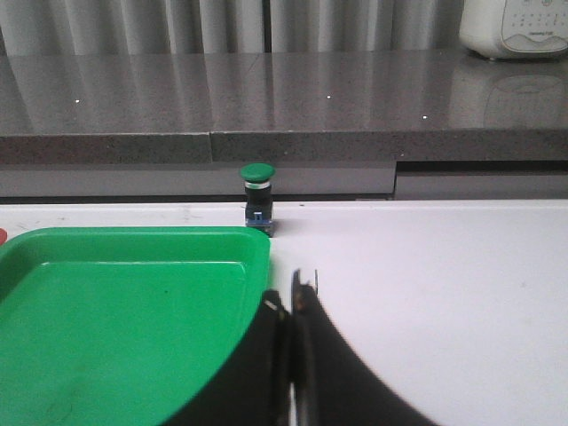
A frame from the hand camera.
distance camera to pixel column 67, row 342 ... 349mm
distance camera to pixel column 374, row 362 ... 326mm
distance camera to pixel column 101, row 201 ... 584mm
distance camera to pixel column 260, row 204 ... 471mm
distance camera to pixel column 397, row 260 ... 443mm
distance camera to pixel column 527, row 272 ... 419mm
